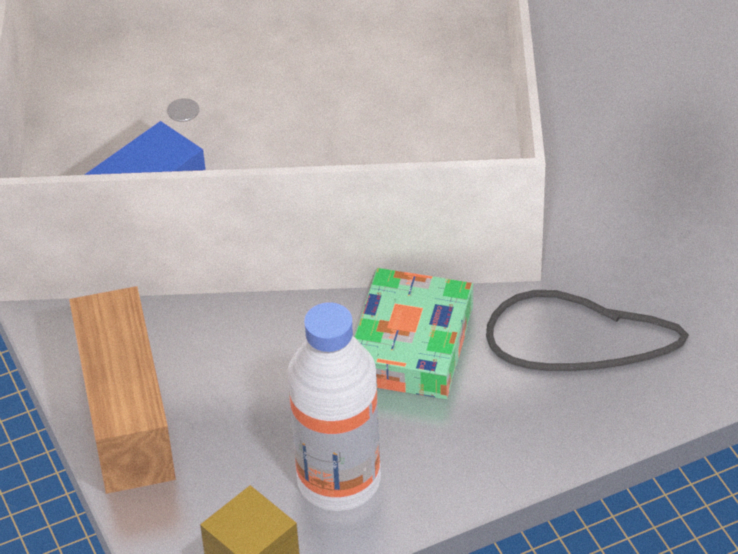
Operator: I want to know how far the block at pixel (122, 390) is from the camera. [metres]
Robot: 1.51
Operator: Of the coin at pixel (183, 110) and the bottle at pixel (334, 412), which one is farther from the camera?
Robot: coin
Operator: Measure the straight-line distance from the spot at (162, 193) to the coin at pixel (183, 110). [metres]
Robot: 0.22
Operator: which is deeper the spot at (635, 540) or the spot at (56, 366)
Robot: spot at (635, 540)
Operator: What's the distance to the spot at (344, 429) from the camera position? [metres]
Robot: 1.44
